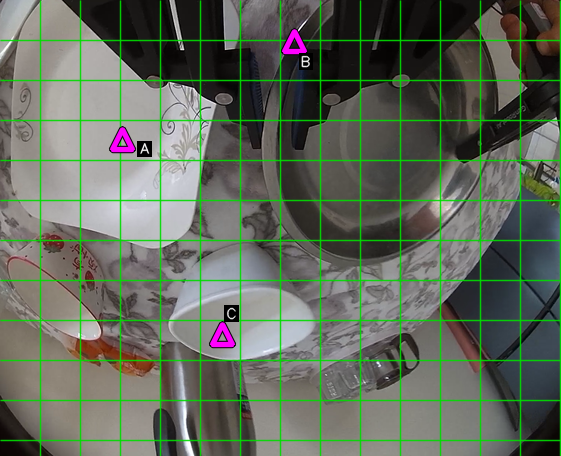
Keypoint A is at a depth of 11.5 cm.
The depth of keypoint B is 7.7 cm.
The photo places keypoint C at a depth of 20.1 cm.
